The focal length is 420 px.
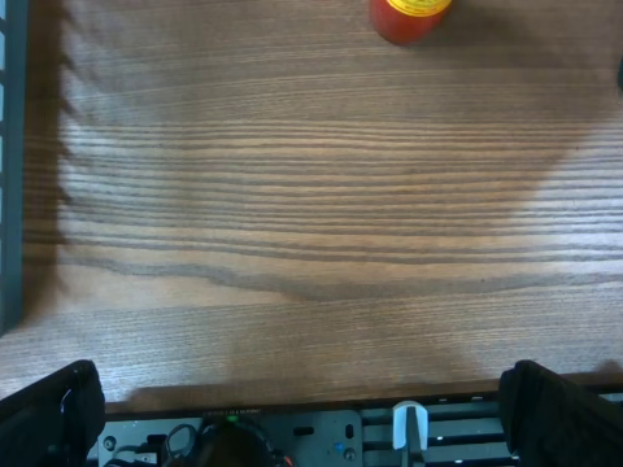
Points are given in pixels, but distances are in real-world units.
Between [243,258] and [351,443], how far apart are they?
0.17 meters

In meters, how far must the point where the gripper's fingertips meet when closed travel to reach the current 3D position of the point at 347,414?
0.25

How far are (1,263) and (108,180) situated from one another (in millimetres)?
98

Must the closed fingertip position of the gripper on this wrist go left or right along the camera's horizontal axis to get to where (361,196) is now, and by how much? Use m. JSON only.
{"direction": "right", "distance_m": 0.043}

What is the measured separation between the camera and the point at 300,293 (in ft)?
1.14

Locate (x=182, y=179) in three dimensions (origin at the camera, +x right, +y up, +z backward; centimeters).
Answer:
(-10.6, 4.4, -34.5)

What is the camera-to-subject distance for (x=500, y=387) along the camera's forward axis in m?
0.33

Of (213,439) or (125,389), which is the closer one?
(213,439)

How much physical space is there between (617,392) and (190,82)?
17.32 inches

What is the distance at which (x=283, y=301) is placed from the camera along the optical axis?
34.8 centimetres

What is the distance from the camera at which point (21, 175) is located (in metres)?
0.33

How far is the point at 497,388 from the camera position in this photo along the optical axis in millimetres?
354

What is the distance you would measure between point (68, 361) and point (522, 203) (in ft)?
1.31

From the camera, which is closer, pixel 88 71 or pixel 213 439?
pixel 213 439

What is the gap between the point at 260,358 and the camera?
34.7 centimetres

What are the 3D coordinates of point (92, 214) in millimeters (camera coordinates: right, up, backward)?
(-179, 15, -342)

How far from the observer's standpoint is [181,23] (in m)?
0.35

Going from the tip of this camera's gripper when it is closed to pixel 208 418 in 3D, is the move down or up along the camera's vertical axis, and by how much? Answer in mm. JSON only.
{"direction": "down", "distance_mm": 111}

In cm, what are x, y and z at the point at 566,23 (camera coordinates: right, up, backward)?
(21.9, 18.0, -36.1)

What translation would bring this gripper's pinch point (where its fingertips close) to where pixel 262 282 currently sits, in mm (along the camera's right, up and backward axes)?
(-38, -6, -252)

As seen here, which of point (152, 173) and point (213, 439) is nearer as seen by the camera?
point (213, 439)

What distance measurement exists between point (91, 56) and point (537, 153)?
1.254ft

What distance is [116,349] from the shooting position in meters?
0.34

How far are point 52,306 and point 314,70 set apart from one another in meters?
0.29

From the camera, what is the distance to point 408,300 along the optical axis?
352 mm
